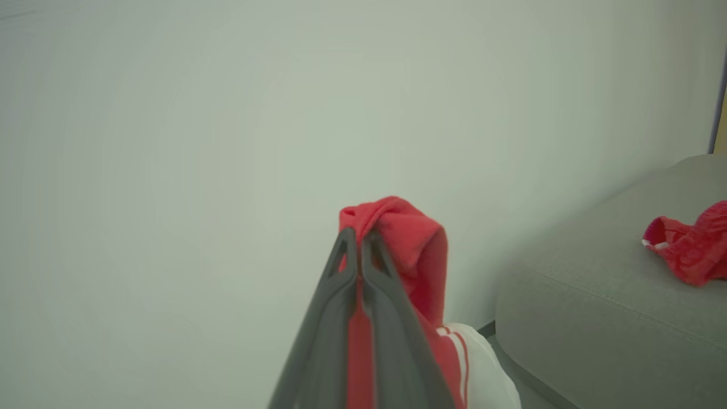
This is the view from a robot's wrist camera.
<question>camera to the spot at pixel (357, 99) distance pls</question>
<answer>16.4 in</answer>
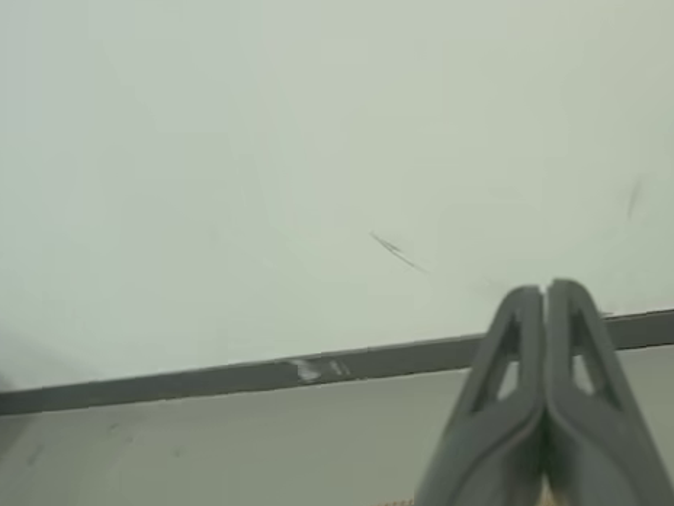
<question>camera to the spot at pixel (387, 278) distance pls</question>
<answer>25.0 in</answer>
